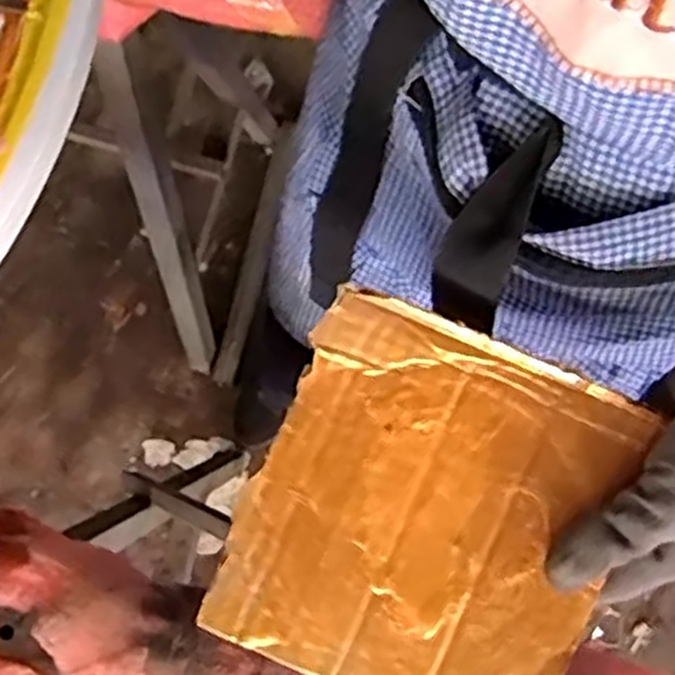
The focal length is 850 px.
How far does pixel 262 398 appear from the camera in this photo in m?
1.265

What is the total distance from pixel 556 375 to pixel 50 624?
0.339 m

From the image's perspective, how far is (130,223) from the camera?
53.67 inches

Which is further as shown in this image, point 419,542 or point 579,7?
point 419,542

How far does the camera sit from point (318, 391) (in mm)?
365

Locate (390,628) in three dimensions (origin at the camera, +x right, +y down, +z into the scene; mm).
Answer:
(22, 124, 355)

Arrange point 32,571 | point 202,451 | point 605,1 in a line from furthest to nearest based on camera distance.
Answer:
point 202,451 > point 32,571 > point 605,1

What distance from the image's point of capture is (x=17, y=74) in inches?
17.61

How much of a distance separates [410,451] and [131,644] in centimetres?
25.6

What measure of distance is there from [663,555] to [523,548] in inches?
2.18

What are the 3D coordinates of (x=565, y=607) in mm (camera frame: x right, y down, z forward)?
(94, 112, 344)

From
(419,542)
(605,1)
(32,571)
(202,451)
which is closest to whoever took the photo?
(605,1)

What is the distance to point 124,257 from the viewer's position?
135.6 centimetres

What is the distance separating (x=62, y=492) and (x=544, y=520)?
41.93 inches

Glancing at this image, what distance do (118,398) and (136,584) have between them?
31.97 inches

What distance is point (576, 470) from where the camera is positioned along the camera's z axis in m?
0.353

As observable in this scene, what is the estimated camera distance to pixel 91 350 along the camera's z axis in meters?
1.314

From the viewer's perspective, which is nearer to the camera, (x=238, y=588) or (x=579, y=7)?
(x=579, y=7)

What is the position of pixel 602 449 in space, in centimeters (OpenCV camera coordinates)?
(11.3, 4.8, 35.5)

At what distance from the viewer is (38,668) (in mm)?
507

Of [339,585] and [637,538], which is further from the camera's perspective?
[339,585]

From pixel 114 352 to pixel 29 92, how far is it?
0.914 meters

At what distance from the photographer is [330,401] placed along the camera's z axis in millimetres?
365
